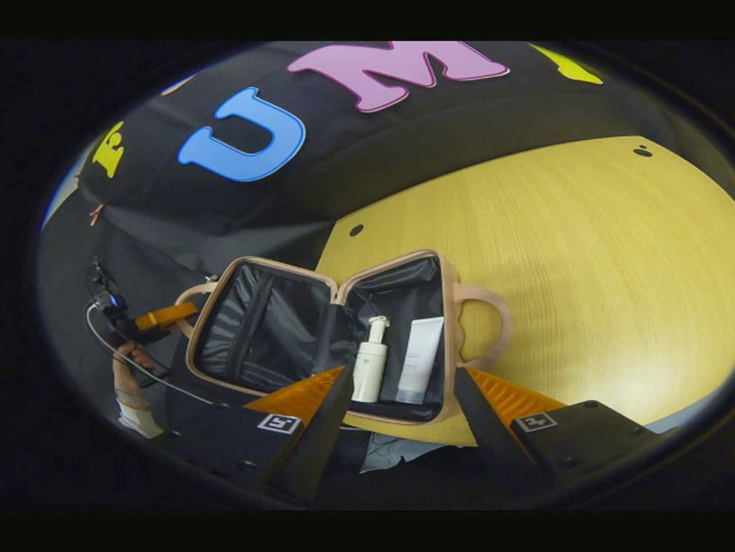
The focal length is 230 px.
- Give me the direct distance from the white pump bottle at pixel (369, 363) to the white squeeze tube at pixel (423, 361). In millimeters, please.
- 86 mm
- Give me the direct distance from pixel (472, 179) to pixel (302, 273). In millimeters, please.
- 468 mm
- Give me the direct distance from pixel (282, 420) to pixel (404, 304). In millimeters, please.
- 349 mm
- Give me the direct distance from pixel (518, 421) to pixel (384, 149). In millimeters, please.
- 613 mm
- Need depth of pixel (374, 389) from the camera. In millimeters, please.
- 324 mm
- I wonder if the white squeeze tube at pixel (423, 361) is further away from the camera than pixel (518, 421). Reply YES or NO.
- YES
